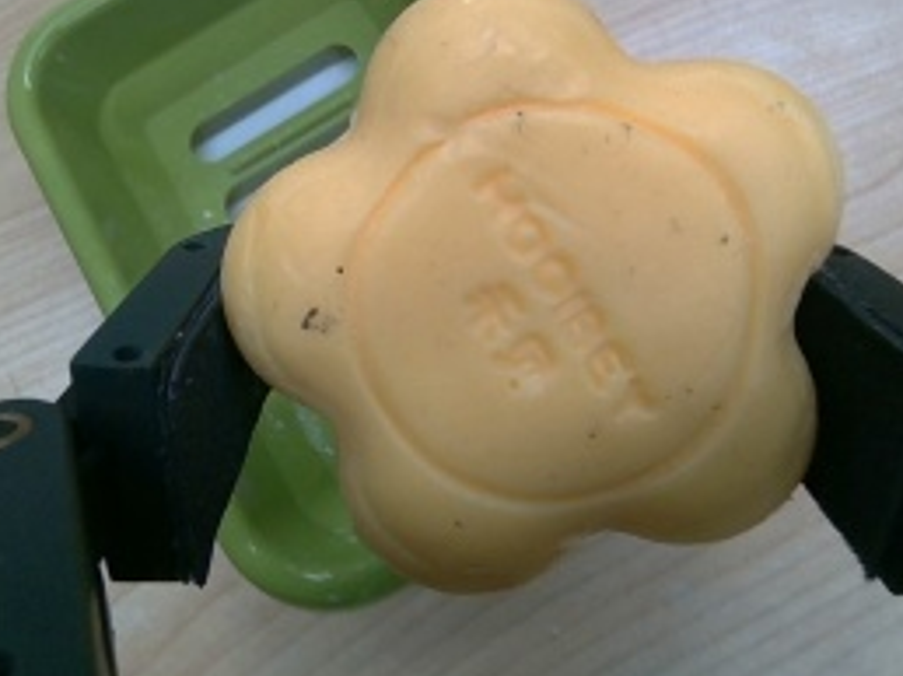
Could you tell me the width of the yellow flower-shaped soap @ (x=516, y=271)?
The yellow flower-shaped soap @ (x=516, y=271): about 2.2 inches.
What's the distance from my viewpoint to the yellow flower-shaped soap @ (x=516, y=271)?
About 2.4 inches from the camera.
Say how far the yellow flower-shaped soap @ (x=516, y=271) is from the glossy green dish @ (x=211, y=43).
They're about 5.2 inches apart.
